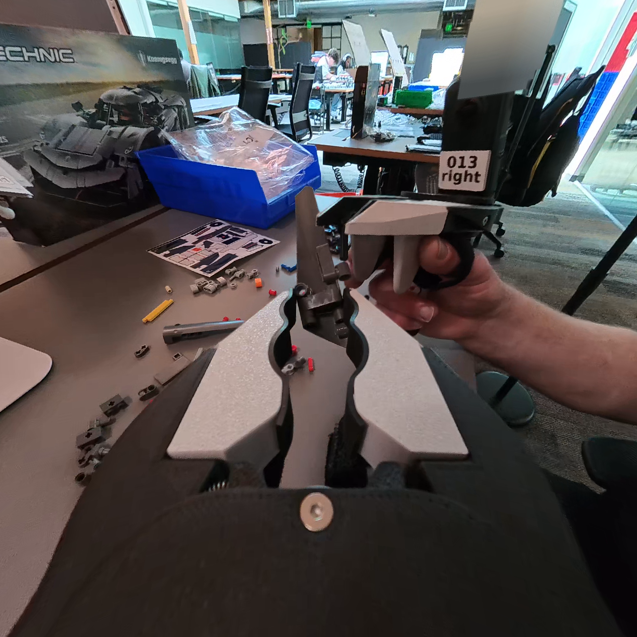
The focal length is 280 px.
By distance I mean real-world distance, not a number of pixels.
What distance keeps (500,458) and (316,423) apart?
18.2 cm

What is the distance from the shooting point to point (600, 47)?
10.790 ft

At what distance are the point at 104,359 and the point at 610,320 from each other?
83.20 inches

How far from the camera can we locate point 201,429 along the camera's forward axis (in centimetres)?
6.7

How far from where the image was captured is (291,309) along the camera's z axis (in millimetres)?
126

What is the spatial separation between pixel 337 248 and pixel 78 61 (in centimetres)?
48.2

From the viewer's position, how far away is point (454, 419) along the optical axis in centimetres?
6.9

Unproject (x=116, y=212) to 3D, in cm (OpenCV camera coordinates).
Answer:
(-38.8, -20.4, 53.3)

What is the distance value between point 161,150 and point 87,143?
0.13 metres

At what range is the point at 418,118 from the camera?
2.20 m

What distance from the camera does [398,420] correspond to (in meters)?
0.07

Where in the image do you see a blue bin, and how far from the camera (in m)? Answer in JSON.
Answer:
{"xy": [211, 191], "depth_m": 0.501}

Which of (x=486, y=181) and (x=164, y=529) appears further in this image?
(x=486, y=181)

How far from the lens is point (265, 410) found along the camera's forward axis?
72 mm

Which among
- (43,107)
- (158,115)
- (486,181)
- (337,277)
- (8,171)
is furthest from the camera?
(158,115)

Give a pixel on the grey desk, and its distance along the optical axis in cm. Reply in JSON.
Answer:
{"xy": [97, 276], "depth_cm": 39.1}

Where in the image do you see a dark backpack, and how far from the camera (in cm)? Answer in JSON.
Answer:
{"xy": [552, 134], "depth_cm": 148.5}

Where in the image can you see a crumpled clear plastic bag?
[239, 145]

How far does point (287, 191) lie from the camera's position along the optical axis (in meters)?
0.51

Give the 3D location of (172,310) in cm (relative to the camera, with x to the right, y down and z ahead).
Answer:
(-17.8, -1.0, 33.6)

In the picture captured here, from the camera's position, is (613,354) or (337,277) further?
(613,354)
